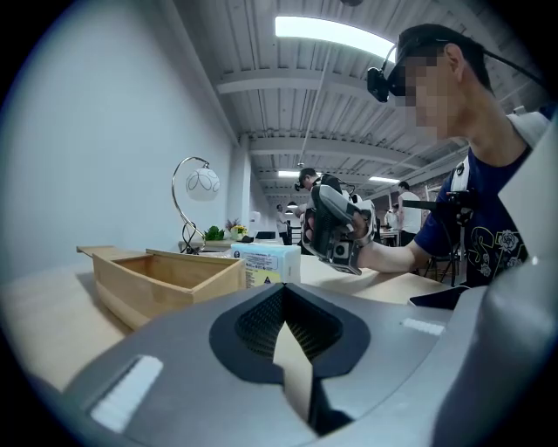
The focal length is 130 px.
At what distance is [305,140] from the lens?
2.902 meters

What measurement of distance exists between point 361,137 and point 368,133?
23.1cm

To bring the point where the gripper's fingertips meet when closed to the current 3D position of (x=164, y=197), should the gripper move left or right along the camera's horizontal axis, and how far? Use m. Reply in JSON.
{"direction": "left", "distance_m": 1.370}

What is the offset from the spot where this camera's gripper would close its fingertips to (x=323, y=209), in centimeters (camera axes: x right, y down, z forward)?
(5.8, -7.2, 8.7)

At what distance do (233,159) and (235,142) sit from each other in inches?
16.43

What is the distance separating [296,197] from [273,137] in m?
2.671

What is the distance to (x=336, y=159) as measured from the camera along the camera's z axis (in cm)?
385.5

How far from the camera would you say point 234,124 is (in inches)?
98.99

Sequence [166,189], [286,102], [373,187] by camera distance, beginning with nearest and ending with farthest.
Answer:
[166,189] → [286,102] → [373,187]

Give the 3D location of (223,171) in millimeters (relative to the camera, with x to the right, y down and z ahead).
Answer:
(-1226, -1097, 2615)

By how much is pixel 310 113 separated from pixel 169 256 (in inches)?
132.66

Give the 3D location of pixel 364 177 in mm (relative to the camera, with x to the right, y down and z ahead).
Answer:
(3369, -1780, 4587)

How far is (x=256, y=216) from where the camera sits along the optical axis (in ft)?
11.558

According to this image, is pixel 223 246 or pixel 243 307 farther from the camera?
pixel 223 246

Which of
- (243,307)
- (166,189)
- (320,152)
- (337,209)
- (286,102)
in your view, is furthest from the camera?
(320,152)

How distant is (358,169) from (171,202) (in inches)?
213.87

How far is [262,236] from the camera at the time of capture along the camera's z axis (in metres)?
2.510

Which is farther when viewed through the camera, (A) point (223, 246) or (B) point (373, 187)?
(B) point (373, 187)

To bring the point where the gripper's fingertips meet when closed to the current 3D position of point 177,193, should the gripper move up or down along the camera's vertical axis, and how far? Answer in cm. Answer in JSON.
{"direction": "up", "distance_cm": 42.9}

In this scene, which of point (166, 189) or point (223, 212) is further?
point (223, 212)

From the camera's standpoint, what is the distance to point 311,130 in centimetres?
288.9

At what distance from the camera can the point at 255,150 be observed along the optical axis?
127.16 inches

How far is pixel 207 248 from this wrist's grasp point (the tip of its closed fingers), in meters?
1.460

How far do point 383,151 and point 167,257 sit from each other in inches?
187.52

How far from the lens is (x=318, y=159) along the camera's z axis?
3976mm

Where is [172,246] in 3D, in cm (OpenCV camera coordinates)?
(-137.5, 31.1, 138.6)

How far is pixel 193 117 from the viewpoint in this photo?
1.466 metres
